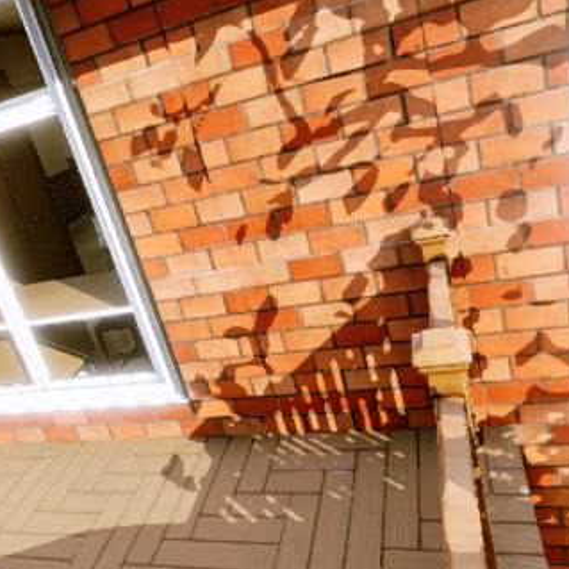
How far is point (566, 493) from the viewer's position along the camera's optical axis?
299cm

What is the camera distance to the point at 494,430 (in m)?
2.87

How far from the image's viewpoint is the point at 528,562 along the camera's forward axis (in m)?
2.24

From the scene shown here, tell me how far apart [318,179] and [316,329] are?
0.75 metres

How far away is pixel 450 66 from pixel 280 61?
649mm

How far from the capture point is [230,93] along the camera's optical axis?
94.6 inches

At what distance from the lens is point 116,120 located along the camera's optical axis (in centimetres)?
255

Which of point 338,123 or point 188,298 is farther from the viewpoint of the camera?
point 188,298

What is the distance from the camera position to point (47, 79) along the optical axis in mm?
2558

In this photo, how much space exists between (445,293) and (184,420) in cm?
178

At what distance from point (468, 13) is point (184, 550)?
2488 millimetres

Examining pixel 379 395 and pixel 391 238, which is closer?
pixel 391 238

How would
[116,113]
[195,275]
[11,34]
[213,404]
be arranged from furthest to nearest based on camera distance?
[11,34], [213,404], [195,275], [116,113]

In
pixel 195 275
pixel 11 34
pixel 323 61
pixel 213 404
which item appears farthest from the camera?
pixel 11 34

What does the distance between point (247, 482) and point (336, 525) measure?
53 centimetres

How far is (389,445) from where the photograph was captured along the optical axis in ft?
9.60

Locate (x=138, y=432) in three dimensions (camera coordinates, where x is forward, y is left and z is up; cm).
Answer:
(341, 90, -89)

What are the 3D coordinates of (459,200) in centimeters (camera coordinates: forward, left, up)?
(245, -70, 35)

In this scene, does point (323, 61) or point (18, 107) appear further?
point (18, 107)

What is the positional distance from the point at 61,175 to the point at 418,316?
26.2 ft

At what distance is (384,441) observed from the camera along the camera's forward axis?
2957 millimetres

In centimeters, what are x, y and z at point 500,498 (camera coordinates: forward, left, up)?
(251, -85, -86)

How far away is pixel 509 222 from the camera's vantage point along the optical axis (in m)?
2.45
